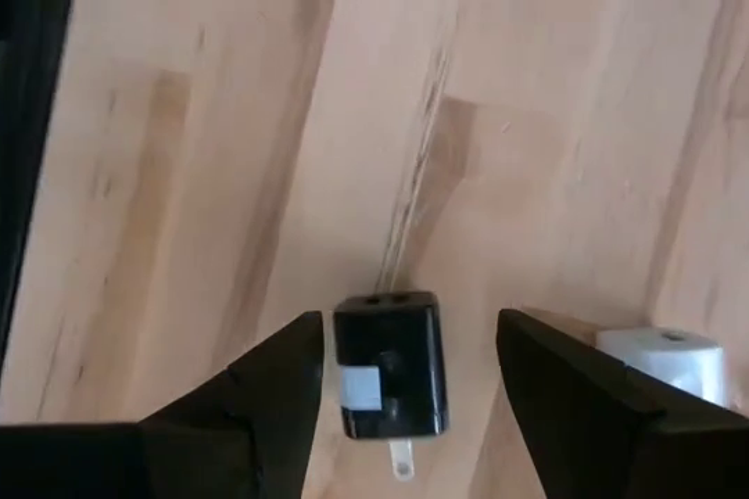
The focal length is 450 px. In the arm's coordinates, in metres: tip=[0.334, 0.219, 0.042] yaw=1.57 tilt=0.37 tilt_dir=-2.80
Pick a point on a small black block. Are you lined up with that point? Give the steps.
Small black block: at (390, 368)
Spot straight below the gripper: (425, 314)
Gap right in the picture ≈ -0.010 m
Gap up in the picture ≈ -0.016 m
Picture right, in the arm's axes = (cos(yaw), sin(yaw)) = (cos(1.57), sin(1.57)) = (0.001, 1.000)
Picture up, in the arm's axes = (-sin(yaw), cos(yaw)) = (-1.000, 0.001)
Move = gap right * picture right + gap up * picture up = -0.010 * (0.001, 1.000) + (-0.016) * (-1.000, 0.001) = (0.016, -0.010) m
New position = tip + move = (0.334, 0.219) + (0.016, -0.010) = (0.350, 0.209) m
Distance to move = sqrt(0.016^2 + (-0.010)^2) = 0.019 m
Lined up (within 0.02 m)? 0.019 < 0.02, so yes
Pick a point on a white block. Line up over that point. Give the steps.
White block: at (665, 362)
Spot straight below the gripper: (425, 314)
Gap right in the picture ≈ 0.067 m
Gap up in the picture ≈ -0.013 m
Picture right, in the arm's axes = (cos(yaw), sin(yaw)) = (cos(1.57), sin(1.57)) = (0.001, 1.000)
Picture up, in the arm's axes = (-sin(yaw), cos(yaw)) = (-1.000, 0.001)
Move = gap right * picture right + gap up * picture up = 0.067 * (0.001, 1.000) + (-0.013) * (-1.000, 0.001) = (0.013, 0.067) m
New position = tip + move = (0.334, 0.219) + (0.013, 0.067) = (0.347, 0.286) m
Distance to move = sqrt(0.013^2 + 0.067^2) = 0.068 m
Lined up before moving (within 0.02 m)? 0.068 >= 0.02, so no
